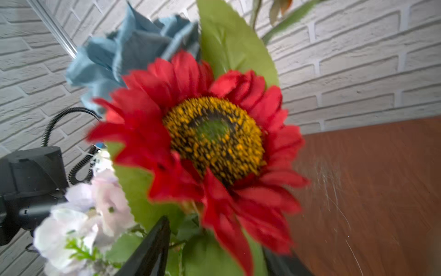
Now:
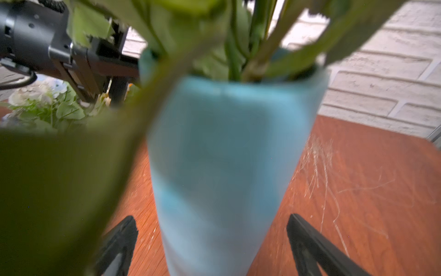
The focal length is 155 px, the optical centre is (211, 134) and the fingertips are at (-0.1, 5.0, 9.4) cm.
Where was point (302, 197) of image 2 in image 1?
[316, 225]
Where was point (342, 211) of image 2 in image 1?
[353, 229]
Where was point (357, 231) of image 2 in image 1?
[368, 245]
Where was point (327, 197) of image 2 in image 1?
[338, 218]
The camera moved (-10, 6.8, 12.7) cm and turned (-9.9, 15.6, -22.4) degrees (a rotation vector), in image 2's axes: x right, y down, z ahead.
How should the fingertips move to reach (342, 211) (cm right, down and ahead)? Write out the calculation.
In image 1: (353, 229)
Lens distortion: small
Without the rotation = (353, 229) rotated by (9.9, -15.6, 22.4) degrees = (252, 214)
Disparity in x = 252 − 342 = -90 px
Pixels from centre = 252 − 211 = 41 px
Depth = (focal length × move right − pixels from centre × move ahead) ÷ disparity = (155 × (-10) − 41 × 12.7) ÷ (-90) = (-1550 − 520.7) ÷ (-90) = -2070.7 ÷ (-90) = 23.0 cm
Right of the camera ≈ 19.5 cm
Down from the camera ≈ 10.7 cm
From the fingertips = (right, down, depth) − fingertips = (19.5, 10.7, 23.0) − (-0.1, 5.0, 9.4) = (19.6, 5.7, 13.6) cm
If I closed now, would that point be between the fingertips? no
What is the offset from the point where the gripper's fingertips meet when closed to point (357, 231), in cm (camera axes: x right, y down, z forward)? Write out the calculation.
In image 1: (368, 245)
Lens distortion: small
Without the rotation = (368, 245) rotated by (9.9, -15.6, 22.4) degrees = (256, 226)
Disparity in x = 256 − 357 = -101 px
Pixels from centre = 256 − 211 = 45 px
Depth = (focal length × move right − pixels from centre × move ahead) ÷ disparity = (155 × (-10) − 45 × 12.7) ÷ (-101) = (-1550 − 571.5) ÷ (-101) = -2121.5 ÷ (-101) = 21.0 cm
Right of the camera ≈ 19.8 cm
Down from the camera ≈ 12.3 cm
From the fingertips = (right, down, depth) − fingertips = (19.8, 12.3, 21.0) − (-0.1, 5.0, 9.4) = (19.9, 7.3, 11.6) cm
If I closed now, would that point be between the fingertips? no
